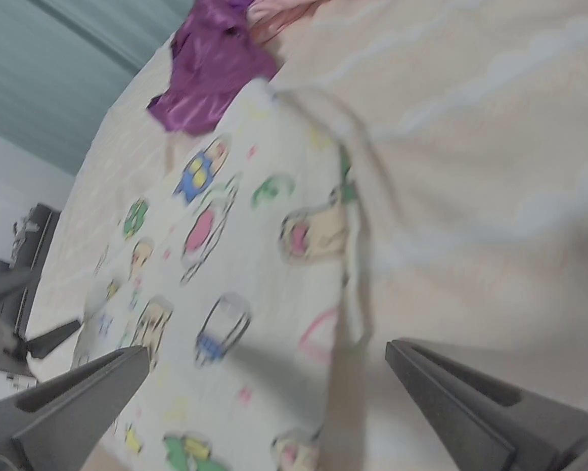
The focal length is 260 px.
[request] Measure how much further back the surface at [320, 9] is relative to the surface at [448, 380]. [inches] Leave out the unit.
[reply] 6.1
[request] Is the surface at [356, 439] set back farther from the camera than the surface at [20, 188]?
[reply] No
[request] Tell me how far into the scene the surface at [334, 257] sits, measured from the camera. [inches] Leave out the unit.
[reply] 4.3
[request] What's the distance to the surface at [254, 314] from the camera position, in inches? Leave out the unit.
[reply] 4.4
